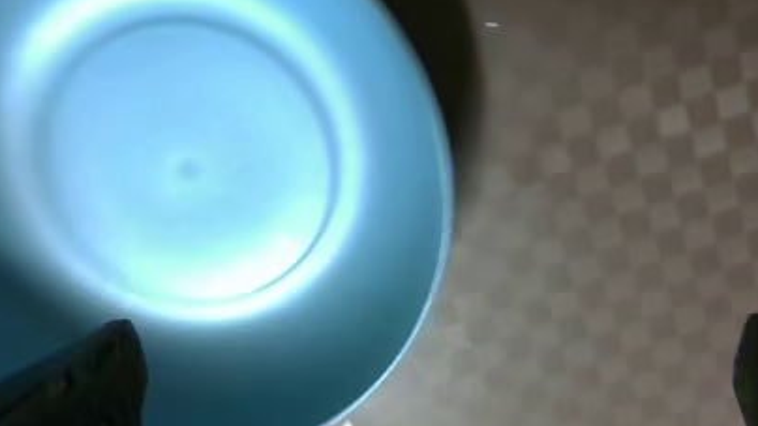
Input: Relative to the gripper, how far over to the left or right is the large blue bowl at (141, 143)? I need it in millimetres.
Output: 113 mm to the left
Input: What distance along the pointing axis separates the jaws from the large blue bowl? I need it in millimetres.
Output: around 145 mm
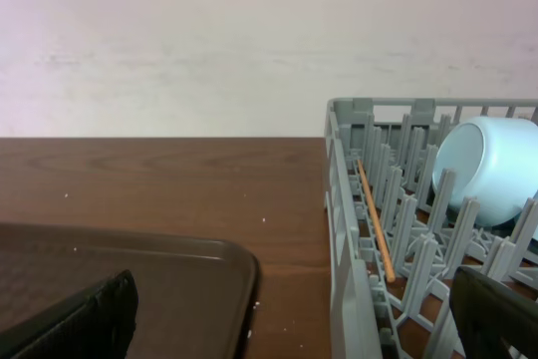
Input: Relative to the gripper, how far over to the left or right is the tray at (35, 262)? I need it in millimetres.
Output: 265 mm to the left
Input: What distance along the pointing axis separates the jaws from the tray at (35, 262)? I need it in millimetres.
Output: around 195 mm
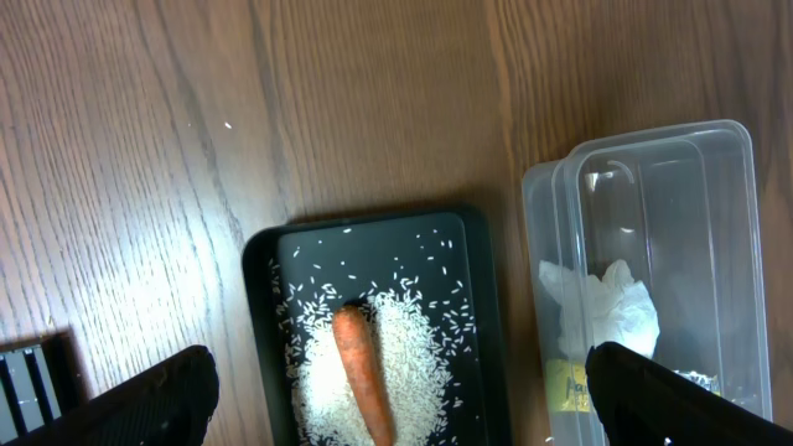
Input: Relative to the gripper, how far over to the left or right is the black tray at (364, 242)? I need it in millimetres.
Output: 28 mm to the left
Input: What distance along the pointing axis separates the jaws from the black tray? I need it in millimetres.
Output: around 225 mm
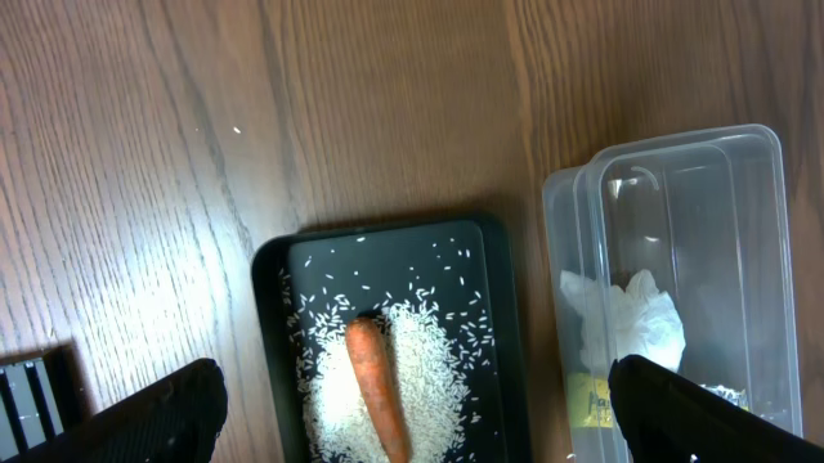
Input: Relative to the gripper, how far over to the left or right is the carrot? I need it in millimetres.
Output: 37 mm to the left
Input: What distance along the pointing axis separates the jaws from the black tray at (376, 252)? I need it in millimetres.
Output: around 225 mm
